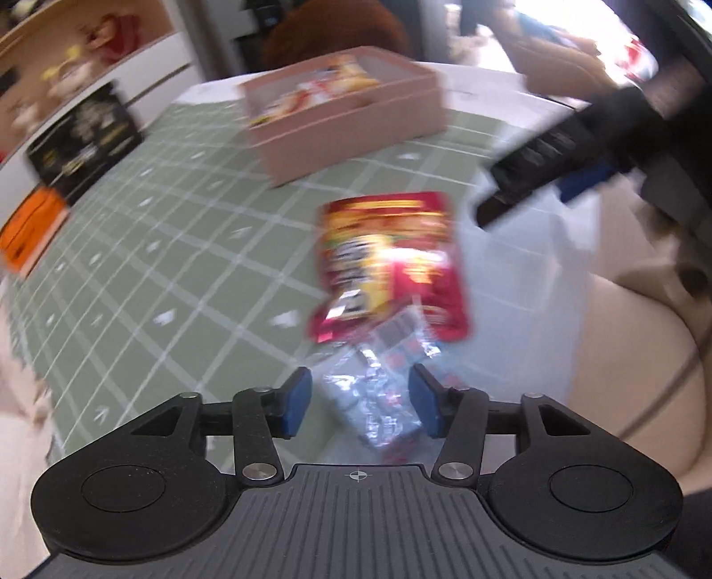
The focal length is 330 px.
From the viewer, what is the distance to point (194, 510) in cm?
4.5

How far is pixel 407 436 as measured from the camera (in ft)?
0.46

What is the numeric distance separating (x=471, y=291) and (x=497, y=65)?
3281 mm

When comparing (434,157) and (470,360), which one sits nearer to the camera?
(470,360)

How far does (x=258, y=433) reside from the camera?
0.07m

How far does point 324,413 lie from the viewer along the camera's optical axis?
0.18 meters

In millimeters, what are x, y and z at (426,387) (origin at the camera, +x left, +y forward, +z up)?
(-25, 113, -33)

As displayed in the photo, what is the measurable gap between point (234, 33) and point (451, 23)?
1.94 metres

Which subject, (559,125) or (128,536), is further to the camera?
(559,125)

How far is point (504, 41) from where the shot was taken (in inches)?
53.85

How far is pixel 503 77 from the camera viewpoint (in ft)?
1.25

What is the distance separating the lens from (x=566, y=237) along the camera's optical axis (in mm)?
225

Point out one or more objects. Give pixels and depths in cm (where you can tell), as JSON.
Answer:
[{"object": "beige seat", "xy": [645, 356]}, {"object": "red snack packet", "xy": [392, 262], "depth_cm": 21.1}]

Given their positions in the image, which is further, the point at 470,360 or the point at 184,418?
the point at 470,360

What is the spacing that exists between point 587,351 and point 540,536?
179mm

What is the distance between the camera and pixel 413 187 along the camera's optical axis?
0.28 metres

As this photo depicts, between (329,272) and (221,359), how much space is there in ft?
0.32

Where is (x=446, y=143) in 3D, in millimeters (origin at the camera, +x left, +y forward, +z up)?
(-95, 318, 160)
